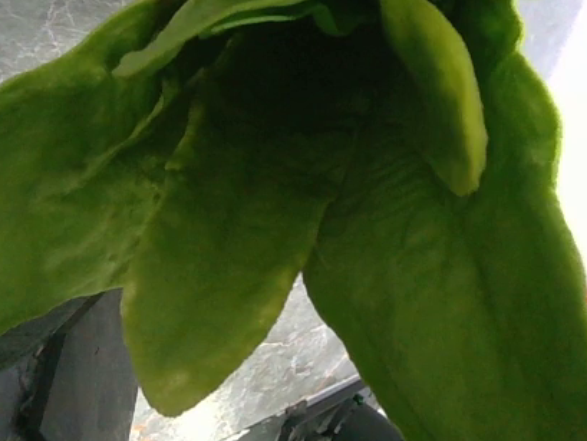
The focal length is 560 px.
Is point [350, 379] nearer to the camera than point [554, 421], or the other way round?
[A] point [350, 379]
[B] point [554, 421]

[B]

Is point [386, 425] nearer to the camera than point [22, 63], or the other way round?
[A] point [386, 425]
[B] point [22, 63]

[B]

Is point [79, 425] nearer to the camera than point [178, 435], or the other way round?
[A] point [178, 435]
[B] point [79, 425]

[B]

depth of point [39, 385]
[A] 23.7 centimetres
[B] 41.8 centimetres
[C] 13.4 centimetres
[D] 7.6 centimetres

[D]

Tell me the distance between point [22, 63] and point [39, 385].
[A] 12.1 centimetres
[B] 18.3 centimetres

[A]

